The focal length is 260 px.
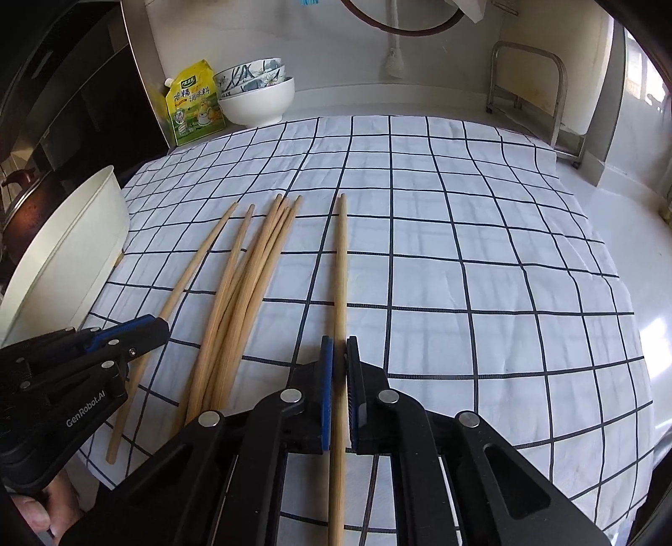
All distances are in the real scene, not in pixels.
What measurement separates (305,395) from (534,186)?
28.5cm

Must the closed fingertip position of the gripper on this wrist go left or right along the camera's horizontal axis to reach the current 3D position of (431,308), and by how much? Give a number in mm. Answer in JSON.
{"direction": "right", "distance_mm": 52}

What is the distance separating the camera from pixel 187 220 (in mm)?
222

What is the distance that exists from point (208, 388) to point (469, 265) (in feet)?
0.568

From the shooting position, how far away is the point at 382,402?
2.89 inches

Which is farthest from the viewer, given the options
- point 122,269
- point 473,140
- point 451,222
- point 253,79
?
point 253,79

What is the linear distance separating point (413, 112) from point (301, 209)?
1.040 feet

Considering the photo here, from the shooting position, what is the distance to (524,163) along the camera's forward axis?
0.733 ft

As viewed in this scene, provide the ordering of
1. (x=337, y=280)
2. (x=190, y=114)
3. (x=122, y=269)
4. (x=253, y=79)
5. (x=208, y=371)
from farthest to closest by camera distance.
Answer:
1. (x=190, y=114)
2. (x=253, y=79)
3. (x=122, y=269)
4. (x=337, y=280)
5. (x=208, y=371)

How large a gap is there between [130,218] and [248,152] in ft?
0.623

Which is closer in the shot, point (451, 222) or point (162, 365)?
point (162, 365)

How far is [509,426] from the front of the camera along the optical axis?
9.2 cm

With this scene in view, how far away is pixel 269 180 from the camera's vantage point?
0.790 feet

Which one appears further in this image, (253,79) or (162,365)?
(253,79)

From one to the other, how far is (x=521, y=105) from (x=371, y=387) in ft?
1.968

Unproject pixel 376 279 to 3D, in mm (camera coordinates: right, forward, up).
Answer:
(24, 154, 4)

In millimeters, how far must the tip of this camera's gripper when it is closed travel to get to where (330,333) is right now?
14

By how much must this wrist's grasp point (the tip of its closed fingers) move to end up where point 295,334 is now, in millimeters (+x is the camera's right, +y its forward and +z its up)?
(-24, 9, 10)

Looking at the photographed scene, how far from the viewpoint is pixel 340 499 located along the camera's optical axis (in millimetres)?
83

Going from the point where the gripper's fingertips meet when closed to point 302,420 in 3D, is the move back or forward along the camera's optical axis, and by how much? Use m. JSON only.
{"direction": "back", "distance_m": 0.059}

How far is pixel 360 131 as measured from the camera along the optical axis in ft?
0.901

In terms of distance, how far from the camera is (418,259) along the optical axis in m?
0.159

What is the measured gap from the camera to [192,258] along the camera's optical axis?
0.184 meters

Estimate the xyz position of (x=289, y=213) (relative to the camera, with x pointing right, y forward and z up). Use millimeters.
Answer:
(-38, 197, 58)

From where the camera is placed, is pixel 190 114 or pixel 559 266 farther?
pixel 190 114

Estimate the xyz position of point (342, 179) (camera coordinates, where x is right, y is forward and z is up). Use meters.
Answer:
(0.004, 0.224, 0.099)

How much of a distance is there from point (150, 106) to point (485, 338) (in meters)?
0.625
